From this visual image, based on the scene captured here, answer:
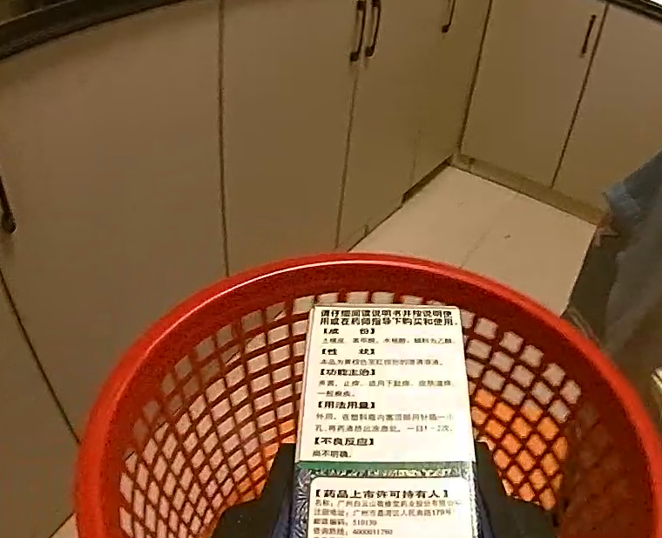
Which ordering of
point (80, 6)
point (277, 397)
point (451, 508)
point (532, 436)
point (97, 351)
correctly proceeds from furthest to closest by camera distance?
point (97, 351)
point (80, 6)
point (277, 397)
point (532, 436)
point (451, 508)

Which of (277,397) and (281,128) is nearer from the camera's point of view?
(277,397)

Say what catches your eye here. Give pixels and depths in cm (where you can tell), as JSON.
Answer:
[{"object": "white medicine box", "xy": [386, 427], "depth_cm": 9.9}, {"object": "red mesh basket", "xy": [211, 401]}]

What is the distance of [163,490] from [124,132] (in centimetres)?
53.2

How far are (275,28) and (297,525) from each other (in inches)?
31.47

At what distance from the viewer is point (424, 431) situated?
98 millimetres

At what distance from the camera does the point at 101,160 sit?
601 mm

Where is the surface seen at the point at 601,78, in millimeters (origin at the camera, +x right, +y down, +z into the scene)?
(787, -587, 1381)

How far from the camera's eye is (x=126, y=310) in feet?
2.455

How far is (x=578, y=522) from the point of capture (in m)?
0.181

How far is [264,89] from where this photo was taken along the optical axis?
2.671 feet

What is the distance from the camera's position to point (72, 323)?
2.162 feet

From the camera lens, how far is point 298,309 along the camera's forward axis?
239mm

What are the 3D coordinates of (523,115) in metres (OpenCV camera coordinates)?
(0.608, -0.505, 1.597)

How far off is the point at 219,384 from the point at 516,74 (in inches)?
62.63

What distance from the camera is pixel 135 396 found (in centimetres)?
17.9

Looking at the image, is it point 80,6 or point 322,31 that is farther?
point 322,31

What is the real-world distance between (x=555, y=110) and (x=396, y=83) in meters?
0.635
